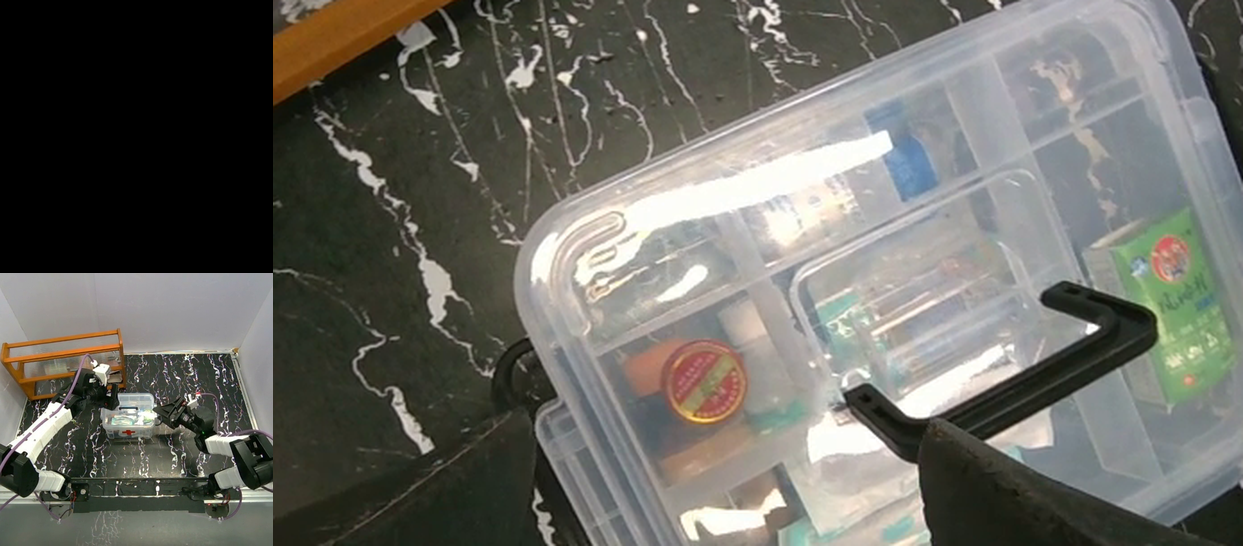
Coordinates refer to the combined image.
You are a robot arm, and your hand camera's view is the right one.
Is the green carton at (1172, 302) located at the right of the gripper, in this picture?
Answer:
yes
From the jaws, how far left or right is the round red-topped tin at (702, 379) (centimetres)?
Answer:
0.6 cm to the left
how far is the round red-topped tin at (702, 379) in front of gripper along the direction its pointing
In centimetres, please.
Answer:
3.4 cm
